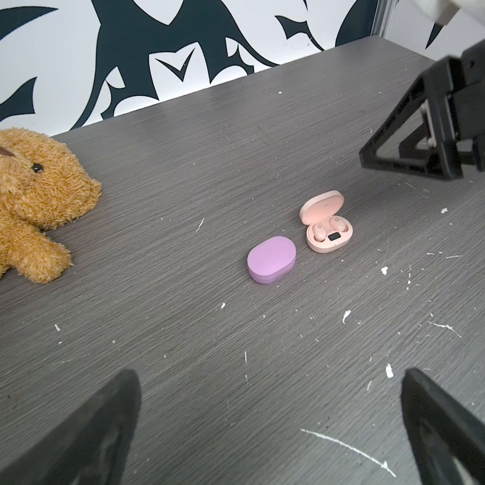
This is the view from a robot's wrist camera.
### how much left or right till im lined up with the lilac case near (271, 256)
Right 0.009 m.

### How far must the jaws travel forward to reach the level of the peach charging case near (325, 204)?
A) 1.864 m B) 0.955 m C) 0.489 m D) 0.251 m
D

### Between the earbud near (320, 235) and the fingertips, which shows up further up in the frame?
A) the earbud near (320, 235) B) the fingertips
A

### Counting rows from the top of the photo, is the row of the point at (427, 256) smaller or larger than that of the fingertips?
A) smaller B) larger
A

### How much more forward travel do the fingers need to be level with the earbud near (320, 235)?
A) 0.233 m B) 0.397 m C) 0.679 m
A

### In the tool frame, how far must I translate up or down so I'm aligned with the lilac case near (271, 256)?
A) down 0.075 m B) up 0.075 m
A

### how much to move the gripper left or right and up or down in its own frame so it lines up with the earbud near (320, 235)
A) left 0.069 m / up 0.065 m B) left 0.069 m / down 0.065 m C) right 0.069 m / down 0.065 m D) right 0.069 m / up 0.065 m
C

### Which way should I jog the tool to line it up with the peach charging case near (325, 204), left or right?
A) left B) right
B

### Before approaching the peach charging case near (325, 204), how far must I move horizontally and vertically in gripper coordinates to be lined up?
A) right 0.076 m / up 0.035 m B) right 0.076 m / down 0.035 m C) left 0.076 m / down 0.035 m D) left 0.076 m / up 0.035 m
B

